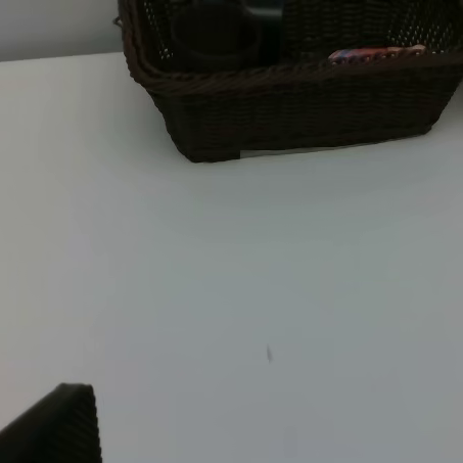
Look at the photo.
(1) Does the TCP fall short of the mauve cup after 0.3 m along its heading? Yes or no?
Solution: yes
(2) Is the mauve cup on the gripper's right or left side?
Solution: left
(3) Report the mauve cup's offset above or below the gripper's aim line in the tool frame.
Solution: 0.036 m up
